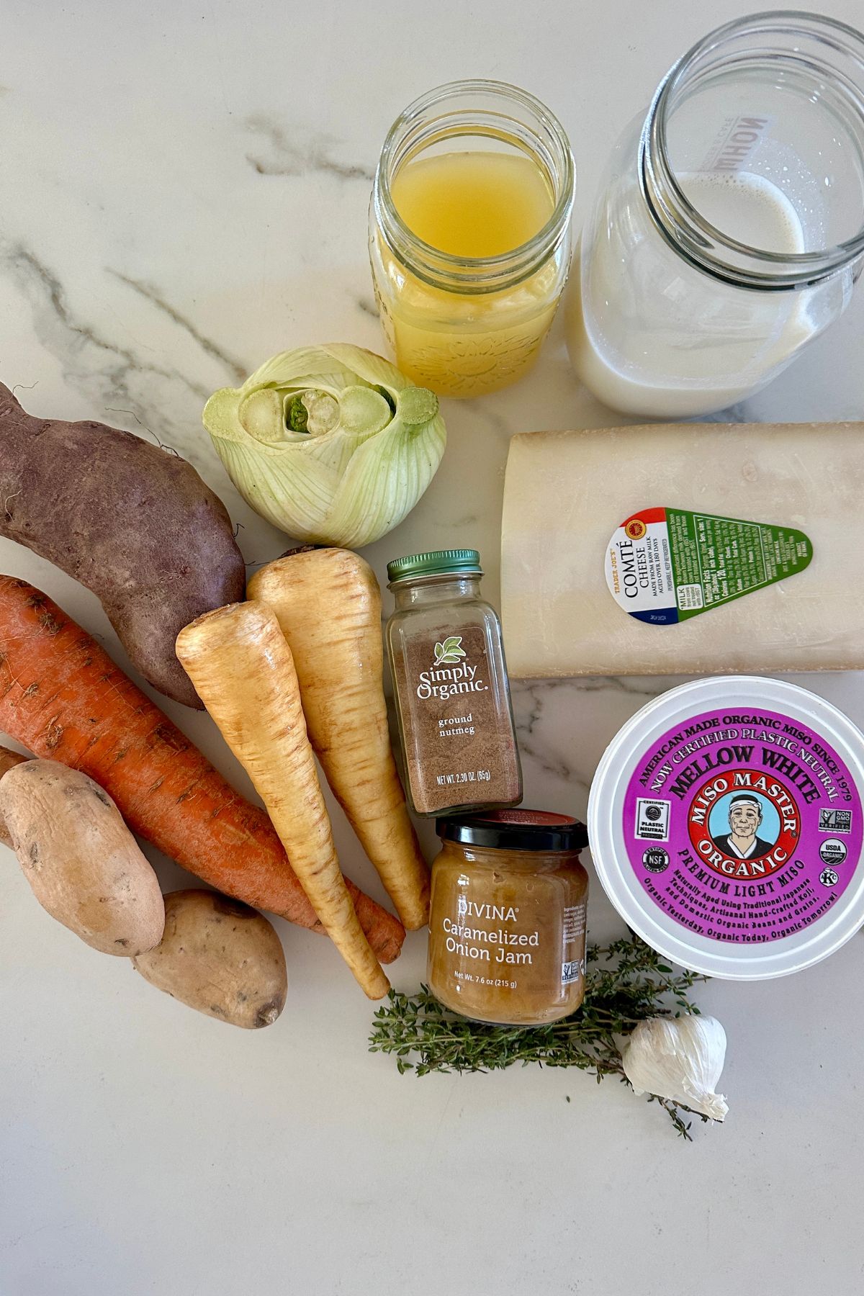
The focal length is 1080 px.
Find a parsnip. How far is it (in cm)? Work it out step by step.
Position in the image: (275, 757)
Edges: (220, 609), (376, 998)
Apparent size = √((376 − 220)² + (998 − 609)²) = 419 px
True size ≈ 16.8 cm
Depth = focal length × true size / apparent size = 1080 × 16.8 / 419 = 43.3 cm
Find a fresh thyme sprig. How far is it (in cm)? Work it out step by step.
Position in the image: (556, 1042)
Edges: (369, 1047), (696, 1006)
Apparent size = √((696 − 369)² + (1047 − 1006)²) = 330 px
True size ≈ 14.1 cm
Depth = focal length × true size / apparent size = 1080 × 14.1 / 330 = 46.1 cm
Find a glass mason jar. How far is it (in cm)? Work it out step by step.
Position in the image: (460, 291)
Edges: (457, 394), (486, 81)
Apparent size = √((486 − 457)² + (394 − 81)²) = 314 px
True size ≈ 12.0 cm
Depth = focal length × true size / apparent size = 1080 × 12.0 / 314 = 41.3 cm
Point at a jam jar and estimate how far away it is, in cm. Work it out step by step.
Position in the image: (508, 918)
Edges: (508, 1024), (510, 811)
Apparent size = √((510 − 508)² + (1024 − 811)²) = 213 px
True size ≈ 8.3 cm
Depth = focal length × true size / apparent size = 1080 × 8.3 / 213 = 42.1 cm
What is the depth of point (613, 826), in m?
0.425
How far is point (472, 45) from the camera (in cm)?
48.9
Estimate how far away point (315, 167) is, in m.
0.489
